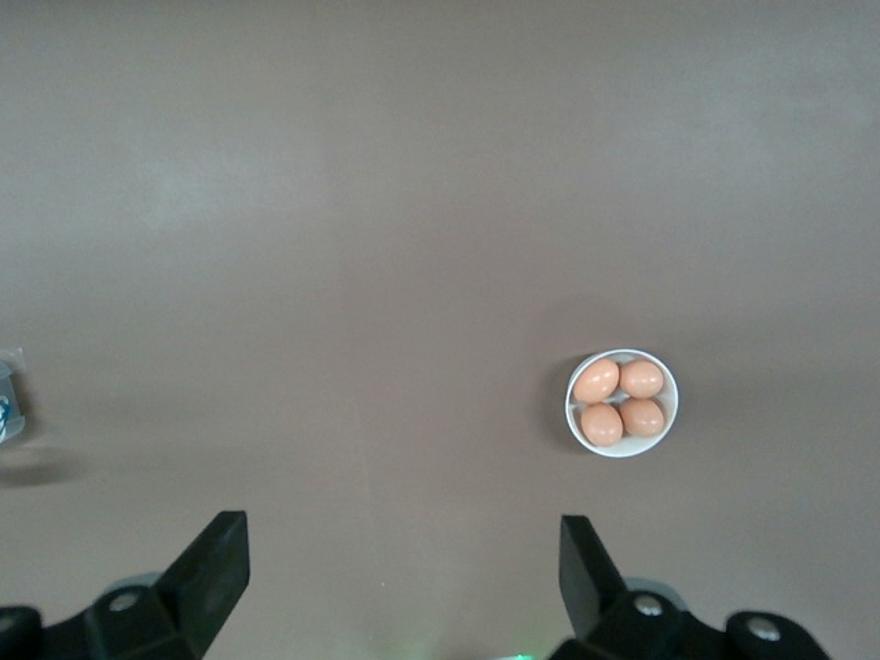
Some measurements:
Cropping away the half of the image with the egg seen at (600, 377), which half would be kept, right or left? Answer in JSON.

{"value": "left"}

If a robot planned a grasp for the egg seen at (600, 377) assuming it was the size of the bowl seen at (630, 446), would it underestimate or overestimate the object's width? Answer in JSON.

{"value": "overestimate"}

For a product photo, which of the egg seen at (600, 377) or the bowl seen at (630, 446) would need the bigger light tent? Answer in JSON.

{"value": "the bowl"}

To back away from the egg seen at (600, 377), should the gripper move toward the right or left side of the image? Answer in JSON.

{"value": "left"}

One statement says the bowl seen at (630, 446) is right of the image centre; another says it is left. Which should be rejected, the first or the second? Answer in JSON.

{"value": "the second"}

